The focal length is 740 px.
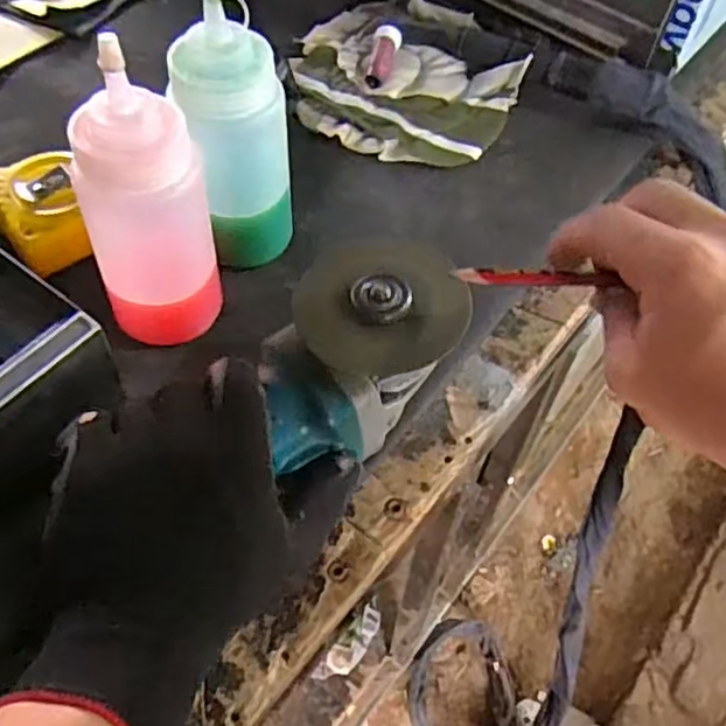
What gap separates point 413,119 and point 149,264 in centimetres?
27.6

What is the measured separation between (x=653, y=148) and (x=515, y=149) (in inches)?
4.50

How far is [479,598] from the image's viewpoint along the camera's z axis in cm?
120.7

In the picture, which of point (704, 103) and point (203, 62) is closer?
point (203, 62)

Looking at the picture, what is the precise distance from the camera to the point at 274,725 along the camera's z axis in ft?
3.13

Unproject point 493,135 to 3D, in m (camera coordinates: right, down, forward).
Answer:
(0.101, -0.177, 0.572)

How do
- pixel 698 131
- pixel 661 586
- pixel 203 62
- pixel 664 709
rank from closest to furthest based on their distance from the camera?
1. pixel 203 62
2. pixel 698 131
3. pixel 664 709
4. pixel 661 586

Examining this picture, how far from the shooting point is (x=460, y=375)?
46.4 cm

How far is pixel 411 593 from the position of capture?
1.02 meters

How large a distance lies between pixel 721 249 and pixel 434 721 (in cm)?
104.3

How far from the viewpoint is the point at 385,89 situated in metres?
0.59

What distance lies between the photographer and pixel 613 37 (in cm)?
63.8

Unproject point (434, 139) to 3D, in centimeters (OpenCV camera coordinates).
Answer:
(5.5, -17.2, 56.6)

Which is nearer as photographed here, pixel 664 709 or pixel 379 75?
pixel 379 75

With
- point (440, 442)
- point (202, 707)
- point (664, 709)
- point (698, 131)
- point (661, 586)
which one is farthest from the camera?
point (661, 586)

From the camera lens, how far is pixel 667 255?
0.26 m

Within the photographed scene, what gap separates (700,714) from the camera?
3.564 feet

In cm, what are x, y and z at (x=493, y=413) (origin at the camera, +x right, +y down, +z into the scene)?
(8.0, 3.1, 45.0)

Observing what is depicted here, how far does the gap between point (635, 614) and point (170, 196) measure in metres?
1.11

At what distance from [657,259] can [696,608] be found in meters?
1.07

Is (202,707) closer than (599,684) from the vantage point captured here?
Yes

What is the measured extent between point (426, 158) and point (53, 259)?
0.913ft

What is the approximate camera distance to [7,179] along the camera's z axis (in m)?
0.48
